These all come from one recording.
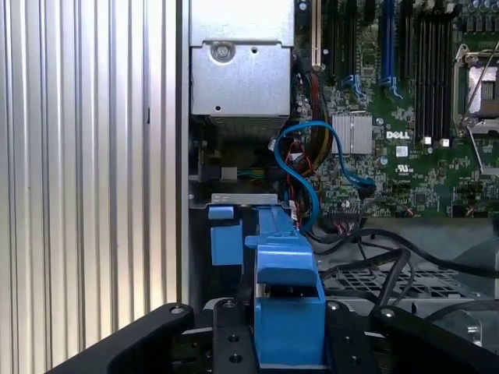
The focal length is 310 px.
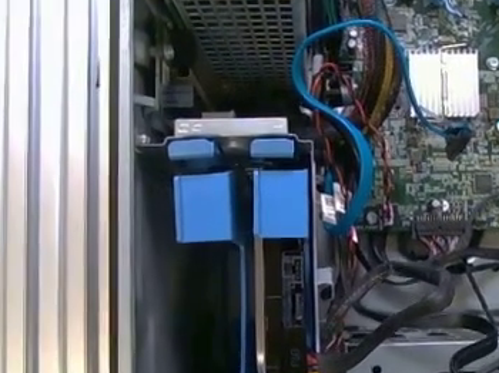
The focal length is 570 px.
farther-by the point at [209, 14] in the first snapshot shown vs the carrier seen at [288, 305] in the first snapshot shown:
3in
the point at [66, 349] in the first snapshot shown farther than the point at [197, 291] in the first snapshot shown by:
4in
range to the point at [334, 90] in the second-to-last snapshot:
13in
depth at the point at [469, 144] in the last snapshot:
14in
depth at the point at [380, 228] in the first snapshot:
14in
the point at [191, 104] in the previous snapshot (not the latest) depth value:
8in
